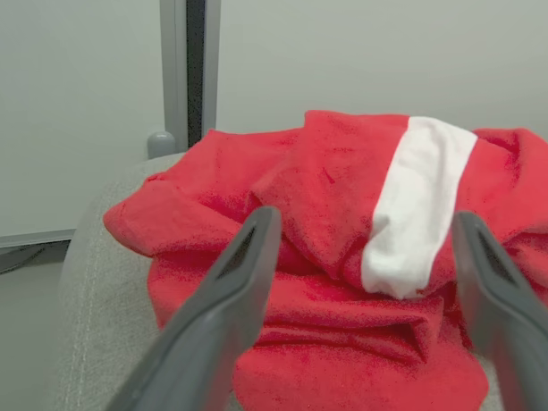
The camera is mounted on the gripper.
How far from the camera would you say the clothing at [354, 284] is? About 16.3 cm from the camera.
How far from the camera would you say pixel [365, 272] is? About 15.2 cm from the camera.
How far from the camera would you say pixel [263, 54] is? About 66.4 cm from the camera.
